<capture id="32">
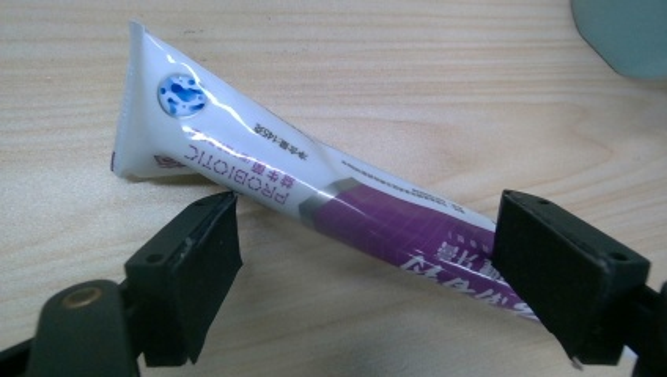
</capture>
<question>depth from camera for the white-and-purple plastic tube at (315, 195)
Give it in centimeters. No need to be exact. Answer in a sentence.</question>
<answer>The camera sees the white-and-purple plastic tube at (315, 195) at a depth of 9cm.</answer>
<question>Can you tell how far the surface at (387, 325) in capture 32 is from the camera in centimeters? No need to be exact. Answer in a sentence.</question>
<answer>The estimated depth of the surface at (387, 325) in capture 32 from the camera is 13cm.</answer>
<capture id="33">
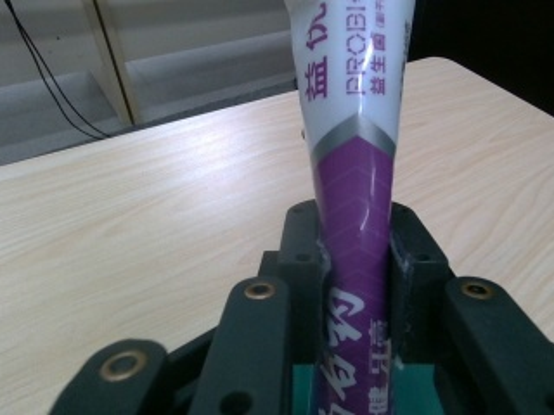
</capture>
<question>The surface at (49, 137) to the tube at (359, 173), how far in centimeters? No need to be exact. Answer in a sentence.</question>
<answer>The straight-line distance between the surface at (49, 137) and the tube at (359, 173) is 154cm.</answer>
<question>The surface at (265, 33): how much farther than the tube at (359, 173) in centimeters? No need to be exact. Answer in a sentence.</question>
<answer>With the tube at (359, 173) set to zero depth, the surface at (265, 33) sits at 146cm.</answer>
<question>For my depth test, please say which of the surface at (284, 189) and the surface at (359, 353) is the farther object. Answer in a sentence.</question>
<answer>Of the surface at (284, 189) and the surface at (359, 353), the more distant from the viewpoint is the surface at (284, 189).</answer>
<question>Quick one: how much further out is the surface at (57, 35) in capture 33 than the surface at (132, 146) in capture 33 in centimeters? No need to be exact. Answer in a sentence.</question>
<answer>The distance from the camera to the surface at (57, 35) in capture 33 exceeds that to the surface at (132, 146) in capture 33 by 82cm.</answer>
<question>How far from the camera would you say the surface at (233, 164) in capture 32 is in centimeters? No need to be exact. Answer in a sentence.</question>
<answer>Measured from the camera, the surface at (233, 164) in capture 32 is 9cm away.</answer>
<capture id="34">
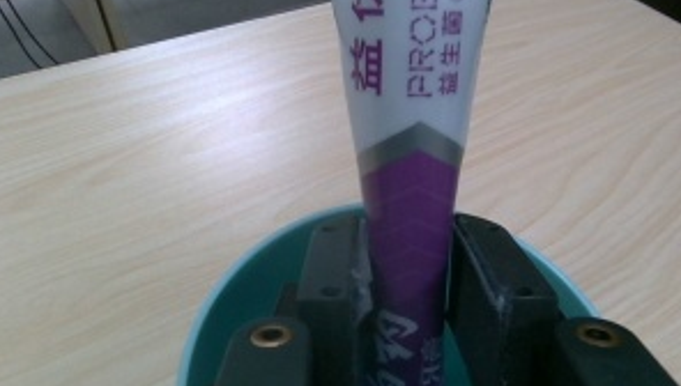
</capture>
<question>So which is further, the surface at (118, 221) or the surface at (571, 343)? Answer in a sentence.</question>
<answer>In terms of distance to the camera, between the surface at (118, 221) and the surface at (571, 343) the larger belongs to the surface at (118, 221).</answer>
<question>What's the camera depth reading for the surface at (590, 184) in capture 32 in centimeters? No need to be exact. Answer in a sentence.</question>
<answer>The depth of the surface at (590, 184) in capture 32 is 16cm.</answer>
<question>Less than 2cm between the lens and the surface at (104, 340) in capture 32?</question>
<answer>No.</answer>
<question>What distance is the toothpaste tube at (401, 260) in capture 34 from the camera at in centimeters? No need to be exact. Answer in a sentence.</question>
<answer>The distance from the camera to the toothpaste tube at (401, 260) in capture 34 comes out to 9cm.</answer>
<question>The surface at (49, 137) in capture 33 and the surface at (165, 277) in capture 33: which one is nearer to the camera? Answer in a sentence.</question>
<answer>In the depth comparison of the surface at (49, 137) in capture 33 and the surface at (165, 277) in capture 33, the closer one is the surface at (165, 277) in capture 33.</answer>
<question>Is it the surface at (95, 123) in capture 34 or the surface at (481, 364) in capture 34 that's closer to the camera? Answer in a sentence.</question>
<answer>Depth-wise, of the surface at (95, 123) in capture 34 and the surface at (481, 364) in capture 34, the nearer is the surface at (481, 364) in capture 34.</answer>
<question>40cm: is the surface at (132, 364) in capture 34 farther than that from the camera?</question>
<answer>No.</answer>
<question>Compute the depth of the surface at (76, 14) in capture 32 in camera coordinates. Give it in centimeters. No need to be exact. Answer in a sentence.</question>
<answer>From where the picture was taken, the surface at (76, 14) in capture 32 is about 11cm away.</answer>
